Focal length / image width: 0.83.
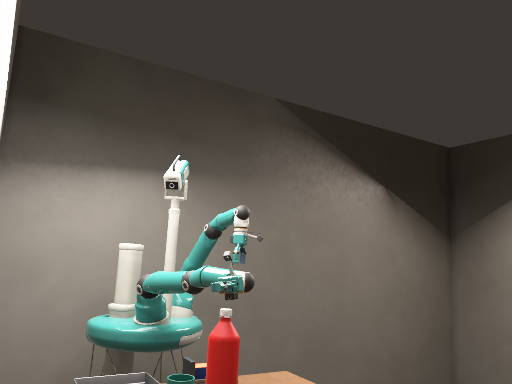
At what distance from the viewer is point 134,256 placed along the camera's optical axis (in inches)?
83.81

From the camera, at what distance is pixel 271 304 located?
3.024 metres

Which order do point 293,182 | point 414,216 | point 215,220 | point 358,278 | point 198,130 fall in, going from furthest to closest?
point 414,216, point 358,278, point 293,182, point 198,130, point 215,220

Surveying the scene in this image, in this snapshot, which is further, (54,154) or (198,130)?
(198,130)

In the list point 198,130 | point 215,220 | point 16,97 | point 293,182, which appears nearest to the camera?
point 215,220

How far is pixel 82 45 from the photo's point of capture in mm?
2541

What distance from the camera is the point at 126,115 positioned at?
263.3 centimetres

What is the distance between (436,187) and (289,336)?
2.114 meters

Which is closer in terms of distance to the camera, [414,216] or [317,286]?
[317,286]

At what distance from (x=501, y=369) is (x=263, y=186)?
8.421 feet

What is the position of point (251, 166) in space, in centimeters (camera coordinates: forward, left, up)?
(306.0, 3.2, 18.2)

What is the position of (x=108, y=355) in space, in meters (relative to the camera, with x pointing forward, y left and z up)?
(2.031, 0.698, -0.774)

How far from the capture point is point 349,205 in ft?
11.509

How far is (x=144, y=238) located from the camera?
2610 millimetres

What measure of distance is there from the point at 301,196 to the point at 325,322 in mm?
973

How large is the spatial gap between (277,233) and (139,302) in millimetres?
1417

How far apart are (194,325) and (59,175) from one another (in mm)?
1148

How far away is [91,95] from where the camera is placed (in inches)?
99.90

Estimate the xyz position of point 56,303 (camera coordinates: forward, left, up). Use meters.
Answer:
(2.325, 1.081, -0.604)

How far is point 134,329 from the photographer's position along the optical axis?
72.20 inches

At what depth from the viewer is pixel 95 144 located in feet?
8.266

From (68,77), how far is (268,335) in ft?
6.870

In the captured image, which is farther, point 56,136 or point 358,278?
point 358,278
